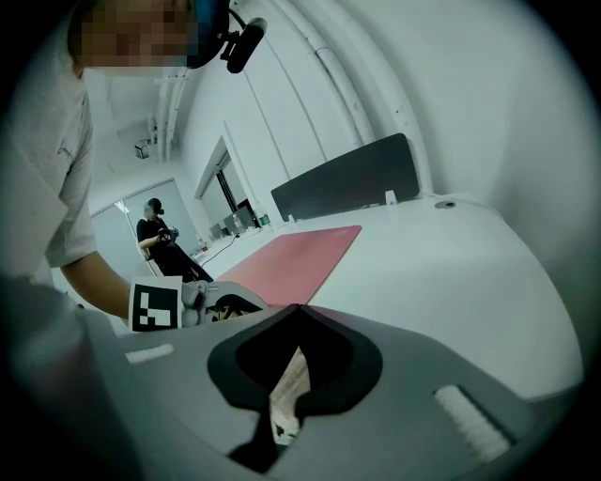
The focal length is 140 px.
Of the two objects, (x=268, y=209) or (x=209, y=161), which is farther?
(x=209, y=161)

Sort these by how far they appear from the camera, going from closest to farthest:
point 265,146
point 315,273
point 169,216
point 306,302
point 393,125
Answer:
point 306,302 → point 315,273 → point 393,125 → point 265,146 → point 169,216

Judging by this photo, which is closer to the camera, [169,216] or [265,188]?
[265,188]

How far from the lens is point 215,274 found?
565 mm

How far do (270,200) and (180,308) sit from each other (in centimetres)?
107.3

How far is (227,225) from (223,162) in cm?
84.2

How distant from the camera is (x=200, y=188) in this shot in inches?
85.13

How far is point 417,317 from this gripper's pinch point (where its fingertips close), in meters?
0.151

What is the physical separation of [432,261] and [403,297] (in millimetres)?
92

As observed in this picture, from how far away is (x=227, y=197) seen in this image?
186.5cm

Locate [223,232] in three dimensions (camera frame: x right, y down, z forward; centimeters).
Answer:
(-123.6, -8.7, 210.3)

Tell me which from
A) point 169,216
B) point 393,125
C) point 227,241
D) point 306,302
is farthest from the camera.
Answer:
point 169,216

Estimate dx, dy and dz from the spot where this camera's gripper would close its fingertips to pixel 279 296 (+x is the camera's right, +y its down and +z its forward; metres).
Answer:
(-0.036, 0.067, 0.171)

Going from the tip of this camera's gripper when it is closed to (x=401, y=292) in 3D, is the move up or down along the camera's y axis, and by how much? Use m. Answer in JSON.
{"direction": "down", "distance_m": 0.024}

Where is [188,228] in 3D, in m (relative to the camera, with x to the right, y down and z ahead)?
(-2.293, -0.189, 2.462)

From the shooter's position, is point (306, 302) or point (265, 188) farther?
point (265, 188)

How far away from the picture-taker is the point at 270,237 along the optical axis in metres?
0.798

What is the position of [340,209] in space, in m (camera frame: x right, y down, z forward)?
(0.196, -0.138, 0.675)

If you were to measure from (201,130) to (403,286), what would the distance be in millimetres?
2264

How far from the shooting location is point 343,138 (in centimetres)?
59.2

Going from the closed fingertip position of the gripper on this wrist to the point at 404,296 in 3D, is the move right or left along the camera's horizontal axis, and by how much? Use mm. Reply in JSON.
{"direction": "right", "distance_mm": 149}

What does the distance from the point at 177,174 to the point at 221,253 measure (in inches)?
107.12

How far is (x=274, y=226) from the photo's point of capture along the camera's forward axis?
3.511 ft

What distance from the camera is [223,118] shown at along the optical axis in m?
0.990

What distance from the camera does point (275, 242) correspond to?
645 mm

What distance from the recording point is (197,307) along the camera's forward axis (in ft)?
0.501

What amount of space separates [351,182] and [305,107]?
506 millimetres
